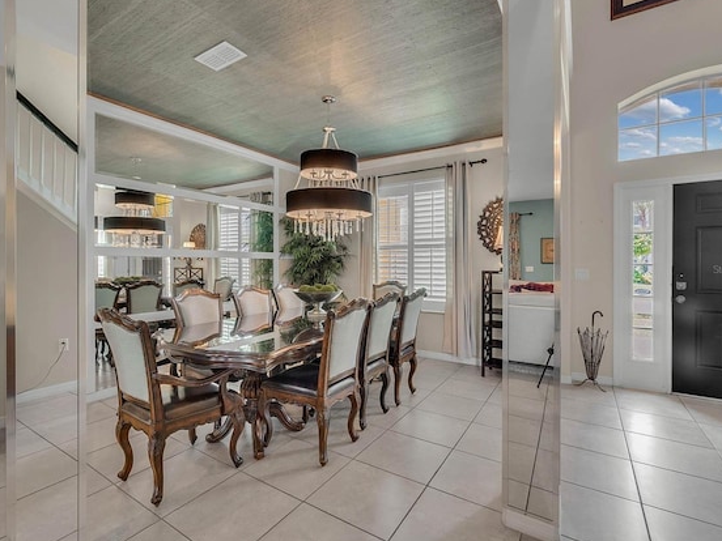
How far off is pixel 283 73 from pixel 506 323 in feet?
8.43

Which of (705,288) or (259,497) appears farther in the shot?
(705,288)

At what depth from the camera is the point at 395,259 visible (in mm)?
5395

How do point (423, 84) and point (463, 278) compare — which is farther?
point (463, 278)

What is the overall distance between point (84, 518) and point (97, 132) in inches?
134

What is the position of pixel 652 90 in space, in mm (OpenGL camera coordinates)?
(2861, 1779, -3795)

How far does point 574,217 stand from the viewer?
13.5 ft

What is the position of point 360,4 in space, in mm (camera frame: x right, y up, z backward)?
(-10, 1619, -2233)

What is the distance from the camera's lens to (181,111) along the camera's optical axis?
3.67 m

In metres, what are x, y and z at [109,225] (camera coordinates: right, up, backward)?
(-2.45, 0.44, -3.44)

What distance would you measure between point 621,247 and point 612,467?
2313 millimetres

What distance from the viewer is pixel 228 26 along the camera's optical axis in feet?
7.81

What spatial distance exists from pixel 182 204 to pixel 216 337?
226cm

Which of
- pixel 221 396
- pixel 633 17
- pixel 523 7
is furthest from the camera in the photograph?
pixel 633 17

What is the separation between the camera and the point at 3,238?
1113 millimetres

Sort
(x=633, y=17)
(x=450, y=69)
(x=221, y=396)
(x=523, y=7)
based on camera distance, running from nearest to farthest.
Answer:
(x=523, y=7), (x=221, y=396), (x=450, y=69), (x=633, y=17)

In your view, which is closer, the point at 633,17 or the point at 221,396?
the point at 221,396

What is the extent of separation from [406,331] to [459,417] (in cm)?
85

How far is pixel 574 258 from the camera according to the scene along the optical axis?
411cm

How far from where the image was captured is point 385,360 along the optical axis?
3.22 m

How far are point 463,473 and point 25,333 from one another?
7.56ft

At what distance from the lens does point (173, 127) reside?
3.94 meters

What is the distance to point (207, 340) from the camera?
247 cm
